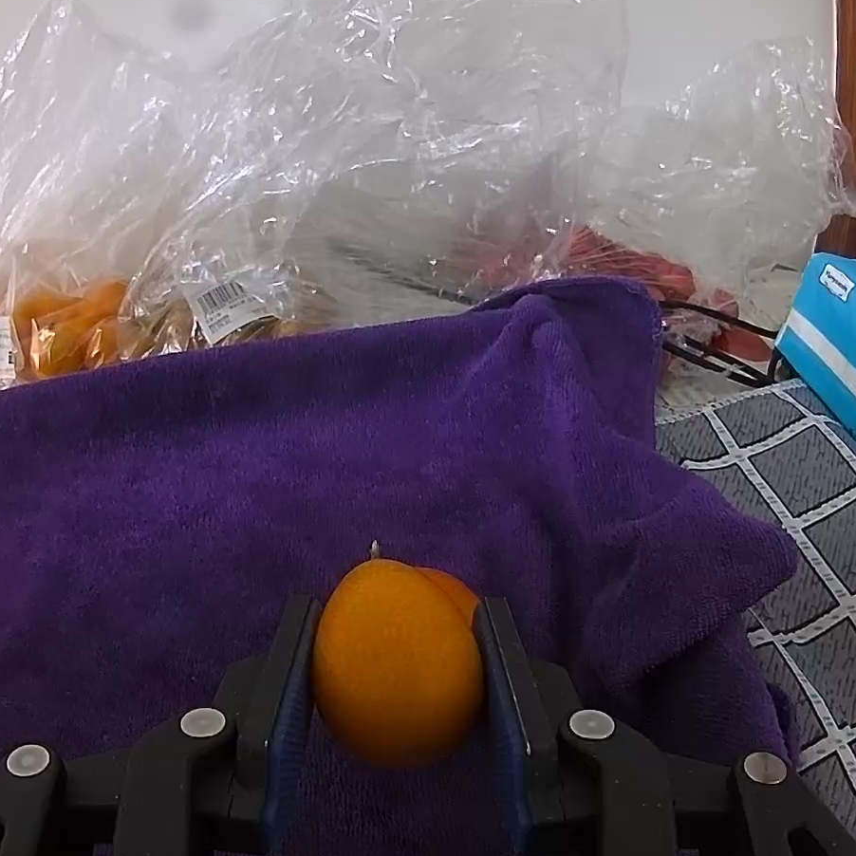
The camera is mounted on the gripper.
**What distance is there between the smooth orange fruit @ (394, 651) and the purple towel @ (93, 540) in inches?**
5.8 in

**What's the grasp width for the smooth orange fruit @ (394, 651) in inches?**
1.2 in

**Depth of the smooth orange fruit @ (394, 651) from the viewer in inches?**
3.9 in

**Checking: how far is the purple towel from my camera right now in inches?**
7.7 in

